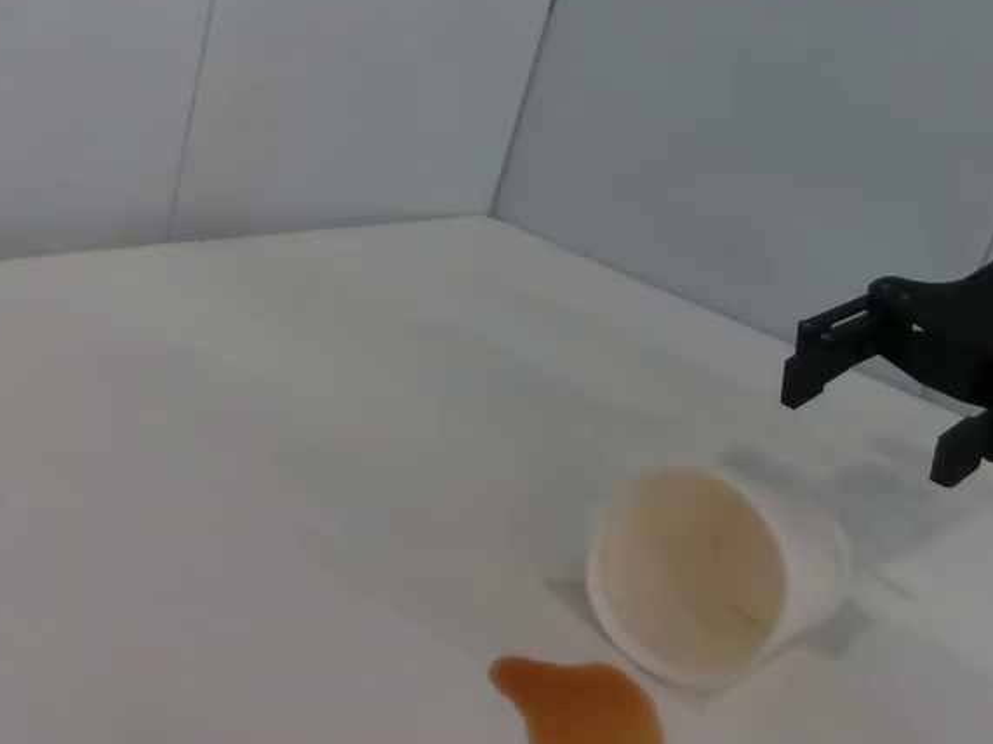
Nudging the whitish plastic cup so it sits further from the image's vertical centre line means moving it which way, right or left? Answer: right
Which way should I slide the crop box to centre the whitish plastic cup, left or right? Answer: right
